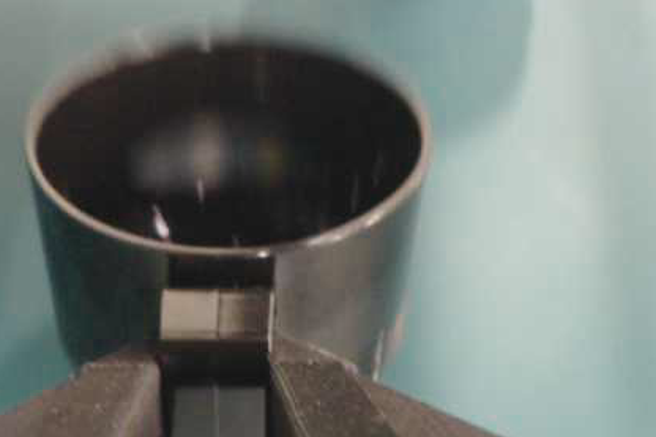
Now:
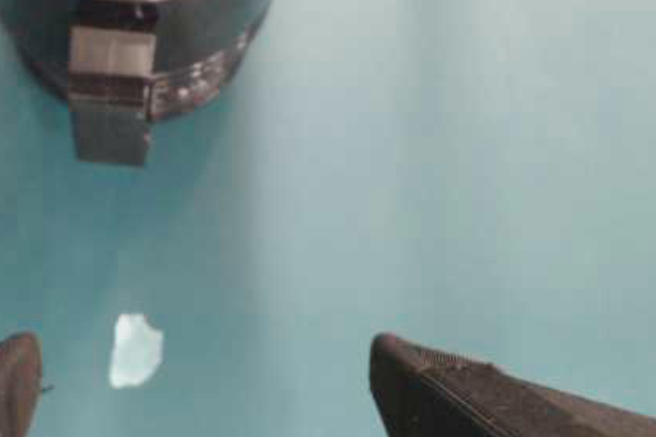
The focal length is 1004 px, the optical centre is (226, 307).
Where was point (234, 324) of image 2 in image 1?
out of view
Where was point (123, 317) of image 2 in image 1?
out of view
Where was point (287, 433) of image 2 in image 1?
out of view
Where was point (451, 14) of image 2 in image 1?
out of view
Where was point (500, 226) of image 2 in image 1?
out of view
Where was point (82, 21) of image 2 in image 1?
moved
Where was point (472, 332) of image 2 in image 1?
out of view
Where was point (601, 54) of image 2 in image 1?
out of view
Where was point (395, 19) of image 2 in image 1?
[615, 400]
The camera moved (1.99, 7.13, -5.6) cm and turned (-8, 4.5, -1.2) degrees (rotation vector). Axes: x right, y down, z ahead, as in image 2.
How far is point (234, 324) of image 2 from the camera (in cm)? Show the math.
Match in image 1: out of view, so can't triangulate
Depth by eye ≈ 25.3 cm
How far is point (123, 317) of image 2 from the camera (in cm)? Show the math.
Match in image 1: out of view, so can't triangulate
Depth by eye ≈ 25.1 cm
